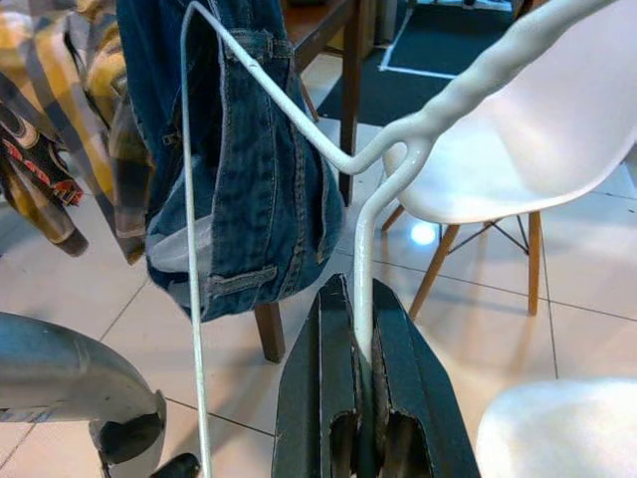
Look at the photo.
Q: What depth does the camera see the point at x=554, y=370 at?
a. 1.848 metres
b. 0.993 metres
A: b.
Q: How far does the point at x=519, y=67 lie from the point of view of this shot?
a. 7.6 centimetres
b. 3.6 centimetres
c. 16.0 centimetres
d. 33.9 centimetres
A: a.
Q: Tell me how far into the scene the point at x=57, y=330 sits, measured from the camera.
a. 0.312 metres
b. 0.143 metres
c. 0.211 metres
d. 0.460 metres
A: d.
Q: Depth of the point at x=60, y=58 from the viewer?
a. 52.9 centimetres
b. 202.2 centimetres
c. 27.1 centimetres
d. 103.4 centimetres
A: a.
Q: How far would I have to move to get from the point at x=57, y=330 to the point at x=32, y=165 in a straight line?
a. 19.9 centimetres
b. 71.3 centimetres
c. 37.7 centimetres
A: c.
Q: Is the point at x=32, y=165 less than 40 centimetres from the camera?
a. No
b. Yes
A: a.
